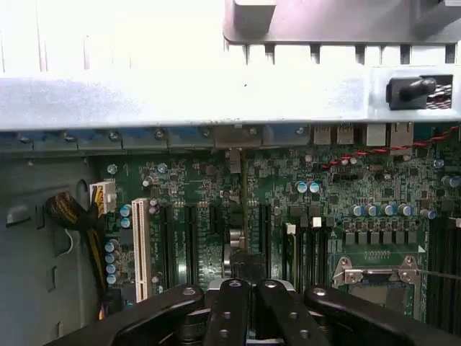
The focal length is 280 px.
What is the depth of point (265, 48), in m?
0.244
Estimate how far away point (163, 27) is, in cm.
24.0
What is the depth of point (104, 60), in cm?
23.7
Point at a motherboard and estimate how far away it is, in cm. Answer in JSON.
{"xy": [322, 213], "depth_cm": 23.6}
